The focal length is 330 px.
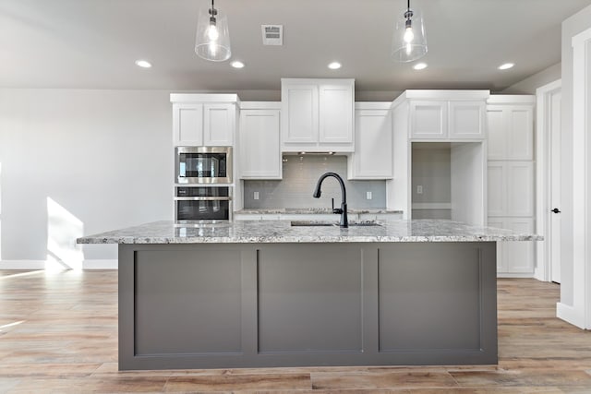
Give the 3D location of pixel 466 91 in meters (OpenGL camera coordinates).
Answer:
(2.10, 1.29, -3.99)

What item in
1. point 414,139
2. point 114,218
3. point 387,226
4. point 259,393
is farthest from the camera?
point 114,218

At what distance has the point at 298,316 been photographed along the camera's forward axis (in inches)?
79.3

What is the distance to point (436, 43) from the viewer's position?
330cm

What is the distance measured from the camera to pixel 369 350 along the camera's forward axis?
2.02m

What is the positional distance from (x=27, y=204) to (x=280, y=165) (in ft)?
12.5

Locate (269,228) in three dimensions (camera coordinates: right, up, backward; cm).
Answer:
(-17, -21, -215)

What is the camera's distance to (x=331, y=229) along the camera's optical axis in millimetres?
2182

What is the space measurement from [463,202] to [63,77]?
18.4 feet

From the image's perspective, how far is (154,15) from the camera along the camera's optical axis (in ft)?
9.09

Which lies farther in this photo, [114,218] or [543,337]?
[114,218]

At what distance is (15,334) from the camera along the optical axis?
2.58 m

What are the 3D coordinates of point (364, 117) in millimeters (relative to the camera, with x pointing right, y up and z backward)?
(939, 1084, -4441)

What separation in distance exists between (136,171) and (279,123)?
2.28 m

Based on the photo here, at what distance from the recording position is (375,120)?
14.6 ft

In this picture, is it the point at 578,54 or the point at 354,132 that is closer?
the point at 578,54

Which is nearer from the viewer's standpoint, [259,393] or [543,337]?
[259,393]

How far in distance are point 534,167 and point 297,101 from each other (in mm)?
3169

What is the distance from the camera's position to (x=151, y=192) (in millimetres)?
4844

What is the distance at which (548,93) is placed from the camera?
394cm

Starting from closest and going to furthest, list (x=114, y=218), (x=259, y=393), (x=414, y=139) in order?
(x=259, y=393) → (x=414, y=139) → (x=114, y=218)

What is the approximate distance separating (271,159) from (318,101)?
0.98m

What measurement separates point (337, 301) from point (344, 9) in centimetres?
230
